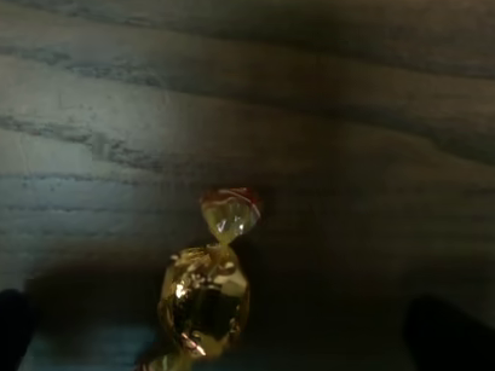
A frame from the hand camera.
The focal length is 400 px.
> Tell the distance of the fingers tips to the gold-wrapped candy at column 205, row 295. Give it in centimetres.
It measures 1.0 cm.
